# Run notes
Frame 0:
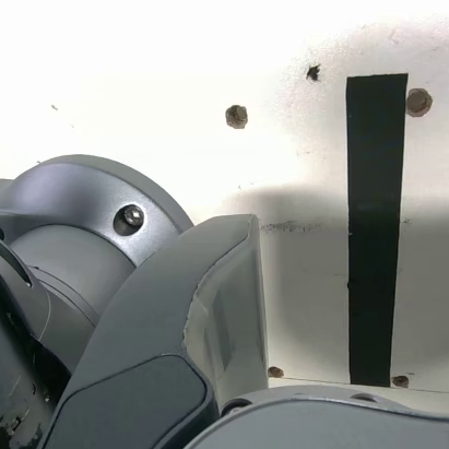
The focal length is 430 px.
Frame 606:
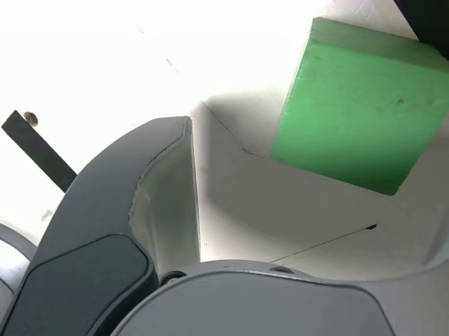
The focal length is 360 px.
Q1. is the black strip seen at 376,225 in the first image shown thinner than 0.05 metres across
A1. yes

